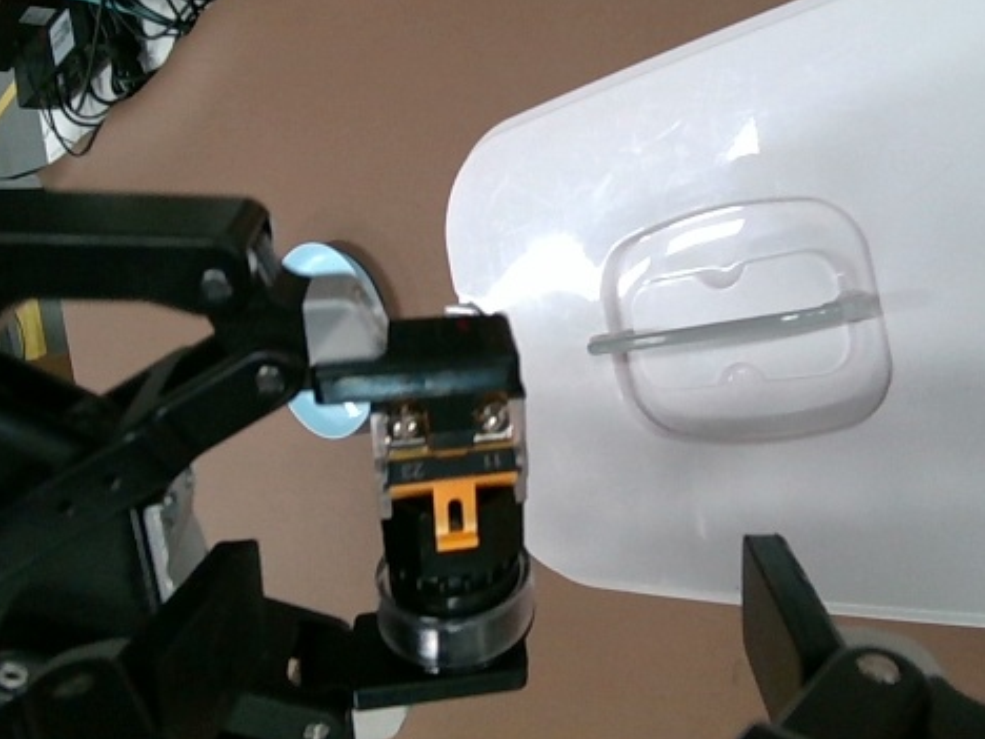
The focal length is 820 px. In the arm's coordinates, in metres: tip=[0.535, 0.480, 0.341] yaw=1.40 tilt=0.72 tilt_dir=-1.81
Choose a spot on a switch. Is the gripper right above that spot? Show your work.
Switch: pixel (445, 504)
Spot straight below the gripper: (505, 550)
Error right in the picture ≈ -0.008 m
Error up in the picture ≈ 0.011 m
Picture right, in the arm's axes = (cos(yaw), sin(yaw)) = (cos(1.40), sin(1.40)) = (0.170, 0.985)
Picture up, in the arm's axes = (-sin(yaw), cos(yaw)) = (-0.985, 0.170)
Move = error right × picture right + error up × picture up = -0.008 × (0.170, 0.985) + 0.011 × (-0.985, 0.170) = (-0.012, -0.006) m
Target = tip + move = (0.535, 0.480) + (-0.012, -0.006) = (0.523, 0.474) m
Distance to move = √((-0.012)² + (-0.006)²) = 0.013 m
Lined up (within 0.02 m)? 0.013 < 0.02, so yes
